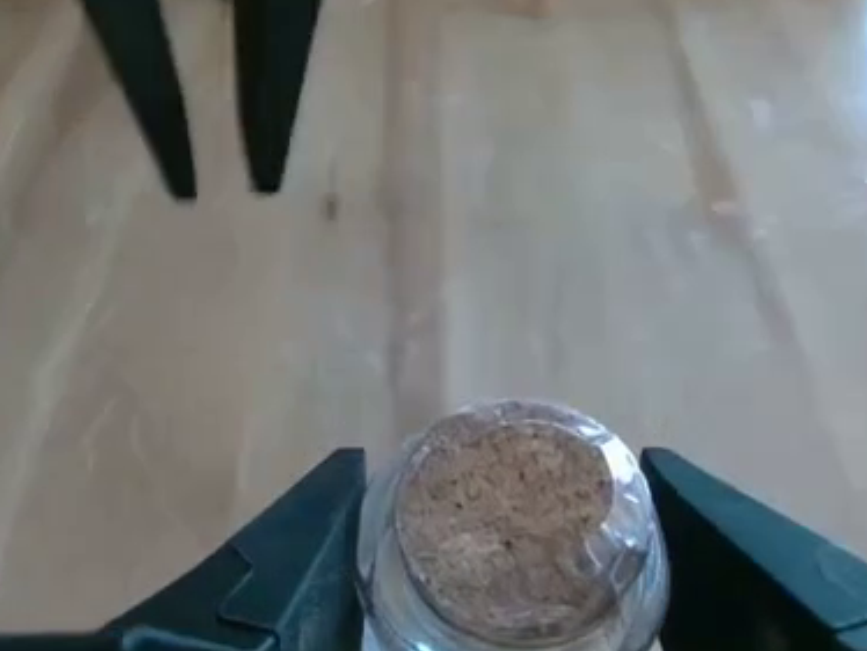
teleop here, will the cork stopper fit between the pads at 1 cm open? (Y/N) N
